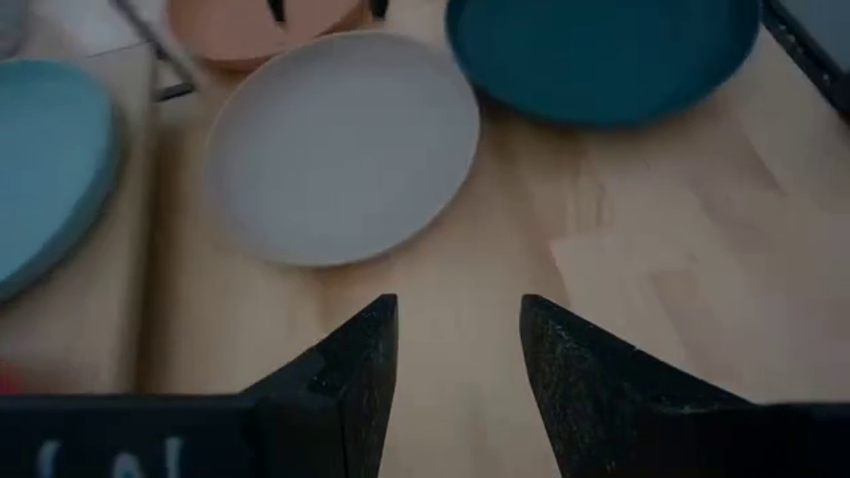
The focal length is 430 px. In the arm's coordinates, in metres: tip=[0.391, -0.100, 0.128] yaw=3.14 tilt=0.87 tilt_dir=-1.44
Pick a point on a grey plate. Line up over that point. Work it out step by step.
Grey plate: at (343, 146)
Spot straight below the gripper: (486, 402)
Gap right in the picture ≈ -0.090 m
Gap up in the picture ≈ 0.174 m
Picture right, in the arm's axes = (cos(yaw), sin(yaw)) = (cos(3.14), sin(3.14)) = (-1.000, 0.002)
Picture up, in the arm's axes = (-sin(yaw), cos(yaw)) = (-0.002, -1.000)
Move = gap right × picture right + gap up × picture up = -0.090 × (-1.000, 0.002) + 0.174 × (-0.002, -1.000) = (0.090, -0.174) m
Goal = tip + move = (0.391, -0.100) + (0.090, -0.174) = (0.481, -0.274) m
Length of the move = √(0.090² + (-0.174)²) = 0.196 m
Lined up already (within 0.02 m)? 0.196 ≥ 0.02, so no
